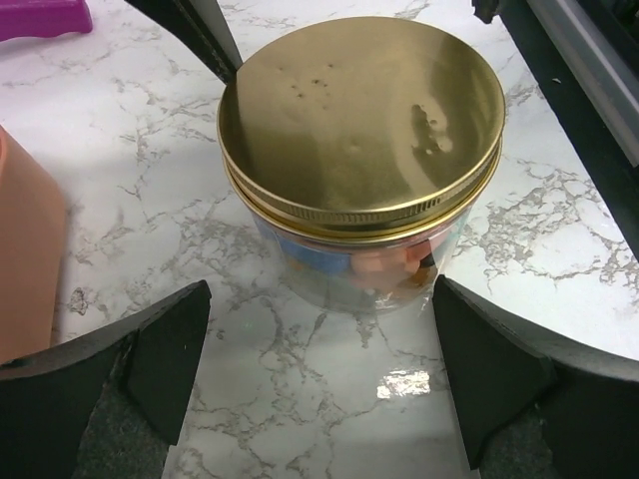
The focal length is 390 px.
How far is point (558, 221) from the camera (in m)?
0.167
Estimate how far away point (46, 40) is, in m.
0.262
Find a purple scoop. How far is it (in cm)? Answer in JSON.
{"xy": [45, 19], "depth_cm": 24.6}
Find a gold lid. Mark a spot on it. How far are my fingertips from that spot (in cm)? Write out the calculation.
Where the fingertips would meet: pixel (320, 290), depth ≈ 14.9 cm
Gold lid: pixel (360, 125), depth ≈ 10.6 cm
Forward = object depth − fingertip depth = 10.6 − 14.9 = -4.3 cm
Right of the fingertips ≈ 1.1 cm
Down from the fingertips ≈ -5.0 cm
Distance = √(forward² + right² + down²) = √((-4.3)² + 1.1² + (-5.0)²) = 6.7 cm
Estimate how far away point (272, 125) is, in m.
0.109
